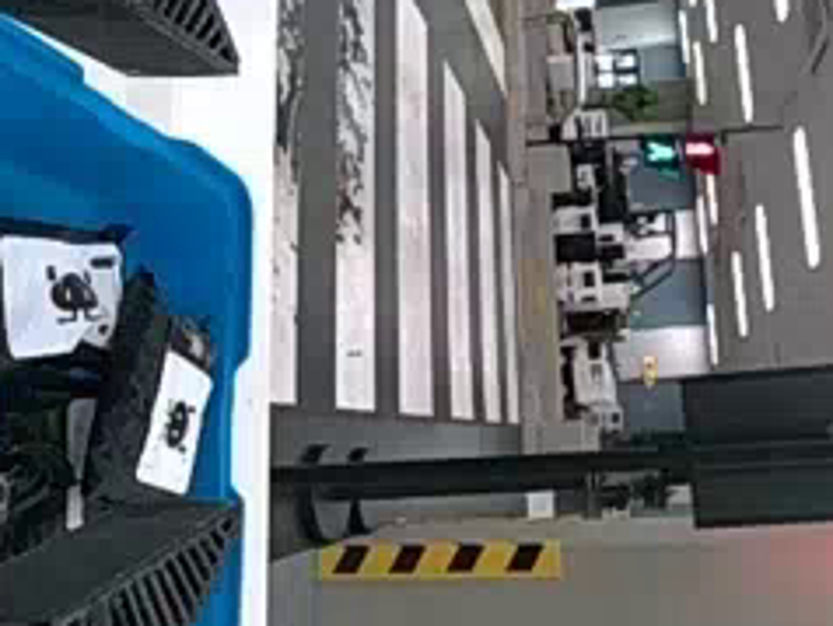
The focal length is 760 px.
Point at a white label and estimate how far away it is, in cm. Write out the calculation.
Location: (64, 278)
Edge pixels: (5, 299), (117, 299)
Span in the image = 117 - 5 = 112 px
Real span ≈ 5.3 cm
Depth = focal length · real span / span in the image = 760 · 5.3 / 112 = 36.0 cm
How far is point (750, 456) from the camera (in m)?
1.598
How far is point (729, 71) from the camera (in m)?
7.815
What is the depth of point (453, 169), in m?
4.764
